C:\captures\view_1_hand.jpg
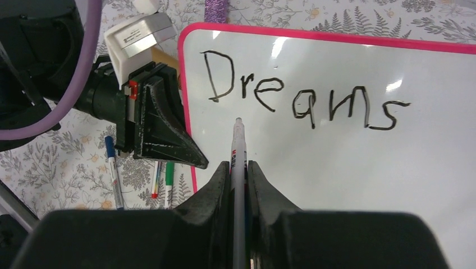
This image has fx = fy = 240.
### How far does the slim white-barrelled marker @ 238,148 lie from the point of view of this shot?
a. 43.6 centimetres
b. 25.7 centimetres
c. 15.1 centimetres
c

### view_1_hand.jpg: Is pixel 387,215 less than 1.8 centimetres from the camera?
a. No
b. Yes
a

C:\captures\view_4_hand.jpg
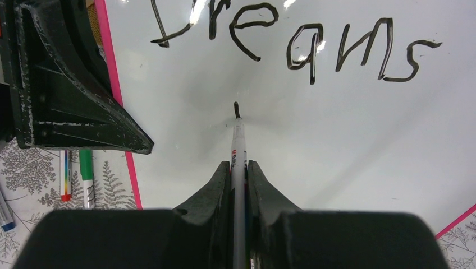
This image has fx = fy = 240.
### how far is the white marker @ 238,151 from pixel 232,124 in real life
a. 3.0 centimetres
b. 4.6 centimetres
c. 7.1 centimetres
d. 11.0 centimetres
b

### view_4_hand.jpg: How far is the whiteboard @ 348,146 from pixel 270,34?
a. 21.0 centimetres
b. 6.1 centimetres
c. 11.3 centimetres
c

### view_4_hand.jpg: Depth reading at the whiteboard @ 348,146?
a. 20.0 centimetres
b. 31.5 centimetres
a

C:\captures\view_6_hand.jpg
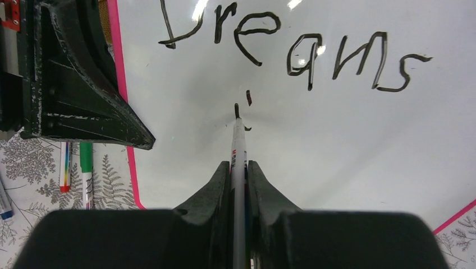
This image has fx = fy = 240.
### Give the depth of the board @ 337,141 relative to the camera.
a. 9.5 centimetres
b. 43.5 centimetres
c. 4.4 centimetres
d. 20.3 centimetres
d

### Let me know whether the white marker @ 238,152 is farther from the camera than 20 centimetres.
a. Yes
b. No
b

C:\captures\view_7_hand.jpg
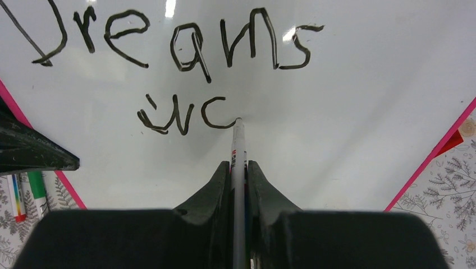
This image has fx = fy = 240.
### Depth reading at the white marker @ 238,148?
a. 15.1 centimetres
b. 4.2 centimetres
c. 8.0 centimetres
a

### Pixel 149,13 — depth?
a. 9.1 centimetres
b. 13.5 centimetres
b

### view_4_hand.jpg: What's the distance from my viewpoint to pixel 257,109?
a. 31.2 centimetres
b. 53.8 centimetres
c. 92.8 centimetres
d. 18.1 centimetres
d

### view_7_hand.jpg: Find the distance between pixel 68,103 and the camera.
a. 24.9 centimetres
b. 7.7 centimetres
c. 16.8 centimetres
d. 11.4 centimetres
c

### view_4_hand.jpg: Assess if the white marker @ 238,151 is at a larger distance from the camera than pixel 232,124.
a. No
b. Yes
a

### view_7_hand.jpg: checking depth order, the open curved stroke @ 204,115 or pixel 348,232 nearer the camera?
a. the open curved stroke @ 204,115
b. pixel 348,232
b

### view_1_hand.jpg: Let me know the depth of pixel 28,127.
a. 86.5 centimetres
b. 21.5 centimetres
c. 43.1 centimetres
b

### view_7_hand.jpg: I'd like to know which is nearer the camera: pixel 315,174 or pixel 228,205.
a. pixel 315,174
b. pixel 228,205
b

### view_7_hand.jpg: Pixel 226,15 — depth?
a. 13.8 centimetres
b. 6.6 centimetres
a

